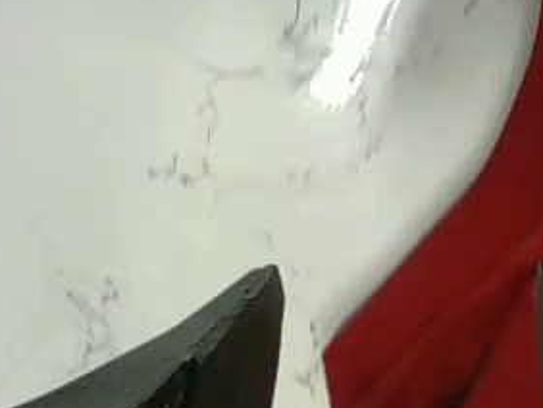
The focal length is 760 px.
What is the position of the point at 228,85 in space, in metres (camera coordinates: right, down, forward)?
(-0.011, -0.031, 0.200)

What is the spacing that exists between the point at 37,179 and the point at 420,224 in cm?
11.8

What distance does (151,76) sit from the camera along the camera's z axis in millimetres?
207

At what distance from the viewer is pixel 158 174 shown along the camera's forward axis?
225 millimetres

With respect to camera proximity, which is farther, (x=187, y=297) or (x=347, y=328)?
(x=187, y=297)

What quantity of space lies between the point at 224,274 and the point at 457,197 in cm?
8.1

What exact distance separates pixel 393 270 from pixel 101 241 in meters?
0.095

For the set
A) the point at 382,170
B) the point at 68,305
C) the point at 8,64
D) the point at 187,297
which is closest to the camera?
the point at 382,170

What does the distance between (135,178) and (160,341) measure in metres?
0.125

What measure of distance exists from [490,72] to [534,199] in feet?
0.113

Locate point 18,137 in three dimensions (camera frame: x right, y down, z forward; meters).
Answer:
(-0.073, -0.020, 0.237)

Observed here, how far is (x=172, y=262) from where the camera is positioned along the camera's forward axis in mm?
244

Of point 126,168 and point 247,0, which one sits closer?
point 247,0

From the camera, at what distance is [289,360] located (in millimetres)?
251

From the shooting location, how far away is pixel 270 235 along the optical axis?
22.3 cm

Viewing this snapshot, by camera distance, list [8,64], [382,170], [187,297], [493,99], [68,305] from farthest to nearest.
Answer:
[68,305] > [187,297] > [8,64] > [382,170] > [493,99]

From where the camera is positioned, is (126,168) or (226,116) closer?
(226,116)

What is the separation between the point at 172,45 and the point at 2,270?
0.119 metres

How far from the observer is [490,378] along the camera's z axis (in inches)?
8.08

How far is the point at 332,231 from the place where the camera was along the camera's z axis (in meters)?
0.214

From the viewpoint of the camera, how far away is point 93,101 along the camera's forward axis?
8.61 inches

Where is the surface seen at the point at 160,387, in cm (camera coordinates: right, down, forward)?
(-1.2, 2.1, 9.1)

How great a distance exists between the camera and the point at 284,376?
10.10 inches
